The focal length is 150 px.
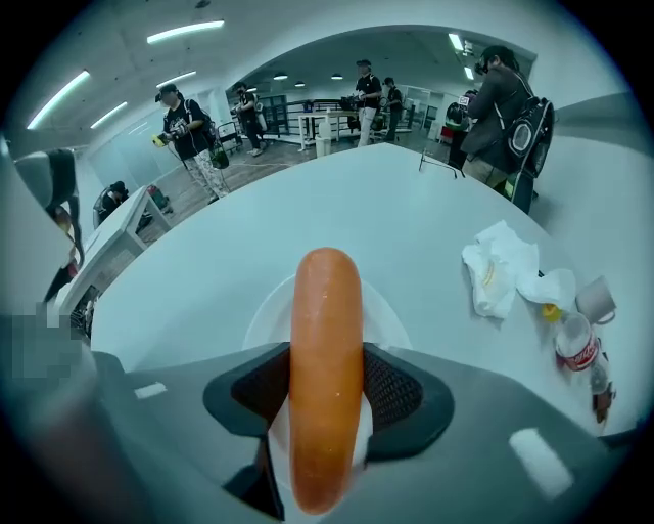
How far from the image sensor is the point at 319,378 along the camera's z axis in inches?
2.73

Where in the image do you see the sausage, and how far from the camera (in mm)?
(325, 306), 80 mm

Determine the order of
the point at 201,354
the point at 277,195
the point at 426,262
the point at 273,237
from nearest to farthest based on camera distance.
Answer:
the point at 201,354 < the point at 426,262 < the point at 273,237 < the point at 277,195

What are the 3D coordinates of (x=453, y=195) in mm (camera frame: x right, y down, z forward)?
(265, -144, 259)

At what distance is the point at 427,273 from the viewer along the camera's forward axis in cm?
15.2

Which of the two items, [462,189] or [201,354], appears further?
[462,189]

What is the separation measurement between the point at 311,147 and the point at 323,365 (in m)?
3.561

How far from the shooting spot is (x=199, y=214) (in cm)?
23.7

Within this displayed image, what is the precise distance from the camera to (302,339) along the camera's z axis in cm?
7.8

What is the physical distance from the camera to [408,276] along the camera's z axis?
0.151 meters

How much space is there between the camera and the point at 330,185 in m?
0.270

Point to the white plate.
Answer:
[269, 308]

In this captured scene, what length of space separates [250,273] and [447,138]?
6.117 metres

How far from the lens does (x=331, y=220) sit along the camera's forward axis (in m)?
0.207

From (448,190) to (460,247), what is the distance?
0.615ft

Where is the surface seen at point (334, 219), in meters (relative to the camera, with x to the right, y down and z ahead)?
(0.009, -0.062, 0.208)

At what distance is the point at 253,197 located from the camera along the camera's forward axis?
0.841ft

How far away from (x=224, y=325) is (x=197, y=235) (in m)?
0.169

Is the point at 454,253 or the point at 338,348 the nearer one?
the point at 338,348
